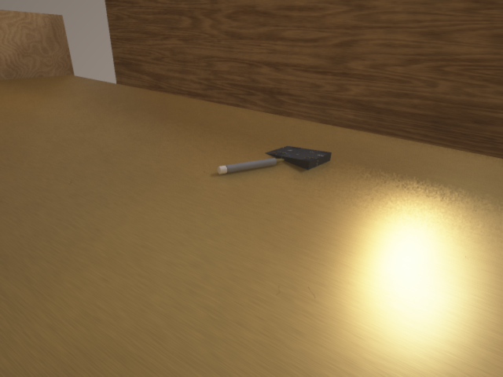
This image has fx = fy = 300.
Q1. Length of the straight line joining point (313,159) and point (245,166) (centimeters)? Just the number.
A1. 9.8

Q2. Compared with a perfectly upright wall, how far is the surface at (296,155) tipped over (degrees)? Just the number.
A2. 80

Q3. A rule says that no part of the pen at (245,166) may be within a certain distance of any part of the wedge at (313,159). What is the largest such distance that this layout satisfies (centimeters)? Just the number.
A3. 0.4

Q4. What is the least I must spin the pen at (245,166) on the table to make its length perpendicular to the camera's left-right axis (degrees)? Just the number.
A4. 59

